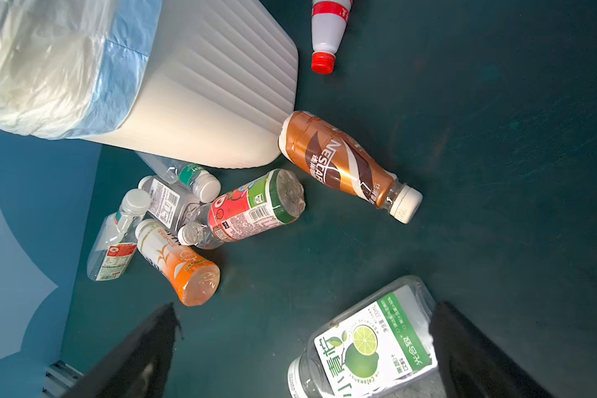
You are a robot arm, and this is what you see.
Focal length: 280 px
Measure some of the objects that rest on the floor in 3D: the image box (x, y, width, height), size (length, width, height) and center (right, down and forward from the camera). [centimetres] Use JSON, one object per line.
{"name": "orange plastic bottle", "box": [279, 111, 143, 113], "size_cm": [15.2, 5.3, 6.5], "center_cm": [5.4, -3.4, 29.9]}
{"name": "white bottle red cap", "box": [311, 52, 25, 22], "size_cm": [2.4, 2.2, 3.1], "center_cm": [3.8, -16.7, 35.1]}

